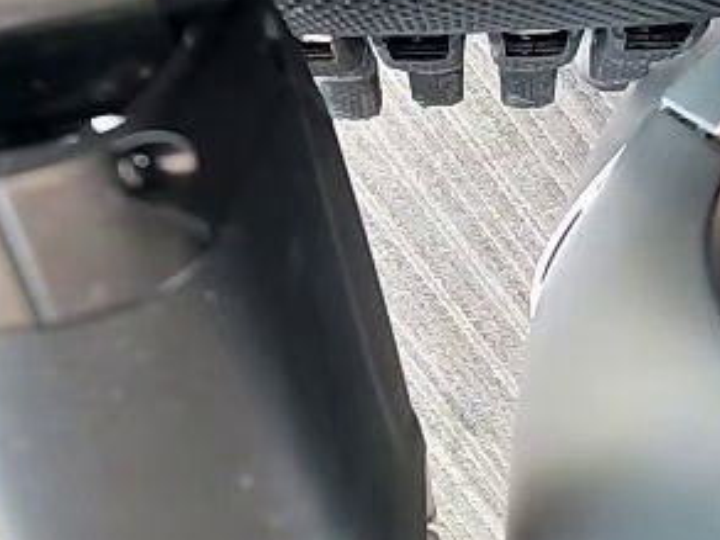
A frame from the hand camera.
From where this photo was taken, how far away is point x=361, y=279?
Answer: 0.072 meters.
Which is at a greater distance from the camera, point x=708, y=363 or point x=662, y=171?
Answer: Point x=662, y=171 is further away.
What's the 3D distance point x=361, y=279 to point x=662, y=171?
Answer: 0.068 meters or so.
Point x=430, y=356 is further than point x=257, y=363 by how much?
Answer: 0.657 meters.
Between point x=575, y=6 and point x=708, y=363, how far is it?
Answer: The distance is about 0.043 meters.
